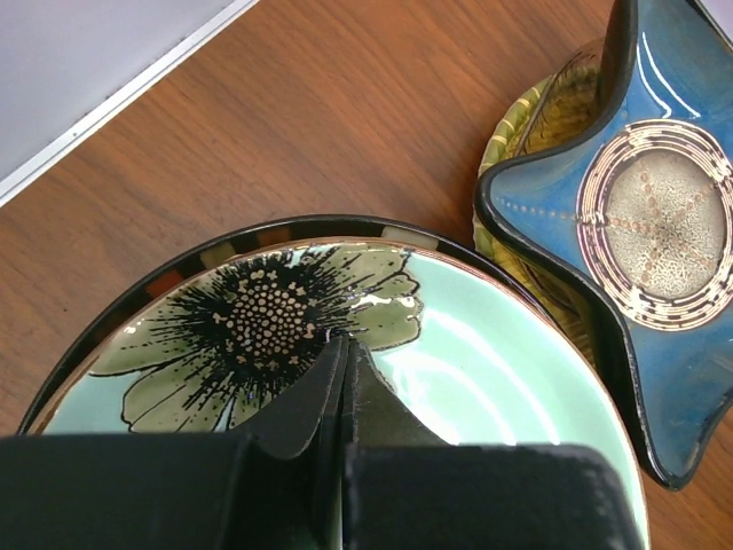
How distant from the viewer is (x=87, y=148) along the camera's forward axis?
18.9 cm

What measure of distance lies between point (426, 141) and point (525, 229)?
3.25 inches

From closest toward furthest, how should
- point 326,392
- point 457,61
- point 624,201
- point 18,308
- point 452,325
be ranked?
point 326,392 → point 452,325 → point 18,308 → point 624,201 → point 457,61

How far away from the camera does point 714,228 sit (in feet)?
0.741

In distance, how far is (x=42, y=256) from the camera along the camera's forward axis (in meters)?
0.183

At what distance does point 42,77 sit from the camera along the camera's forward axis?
0.183 m

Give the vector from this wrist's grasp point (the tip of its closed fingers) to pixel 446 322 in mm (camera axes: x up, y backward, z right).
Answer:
(9, -4, 33)

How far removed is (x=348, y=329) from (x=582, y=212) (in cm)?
13.0

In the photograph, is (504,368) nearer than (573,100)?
Yes

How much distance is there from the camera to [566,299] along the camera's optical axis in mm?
183

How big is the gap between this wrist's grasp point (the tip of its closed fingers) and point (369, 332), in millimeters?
9

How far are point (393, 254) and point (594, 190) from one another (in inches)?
4.85

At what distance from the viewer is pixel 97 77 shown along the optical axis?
19.3 cm

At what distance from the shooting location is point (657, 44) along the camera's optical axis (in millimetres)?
197

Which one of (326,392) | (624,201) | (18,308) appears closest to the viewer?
(326,392)

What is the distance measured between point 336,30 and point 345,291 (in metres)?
0.148

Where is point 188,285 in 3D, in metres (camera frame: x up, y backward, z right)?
(-0.002, -0.133, -0.055)

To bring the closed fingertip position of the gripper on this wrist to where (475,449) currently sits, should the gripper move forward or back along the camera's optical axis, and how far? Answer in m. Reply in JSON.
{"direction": "back", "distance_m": 0.115}

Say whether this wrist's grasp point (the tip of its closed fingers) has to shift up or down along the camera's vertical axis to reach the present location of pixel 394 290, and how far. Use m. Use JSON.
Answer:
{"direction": "up", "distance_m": 0.020}

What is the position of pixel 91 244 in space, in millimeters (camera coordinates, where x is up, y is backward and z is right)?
(14, -188, -120)

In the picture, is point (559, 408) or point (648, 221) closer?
point (559, 408)

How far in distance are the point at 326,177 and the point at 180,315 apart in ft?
0.352

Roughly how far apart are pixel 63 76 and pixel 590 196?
9.41 inches

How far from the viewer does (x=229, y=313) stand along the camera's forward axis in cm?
13.8

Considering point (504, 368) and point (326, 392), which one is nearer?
point (326, 392)

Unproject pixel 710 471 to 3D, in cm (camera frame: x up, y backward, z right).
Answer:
(-11.6, -26.5, 20.2)

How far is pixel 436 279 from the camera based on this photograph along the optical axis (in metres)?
0.147
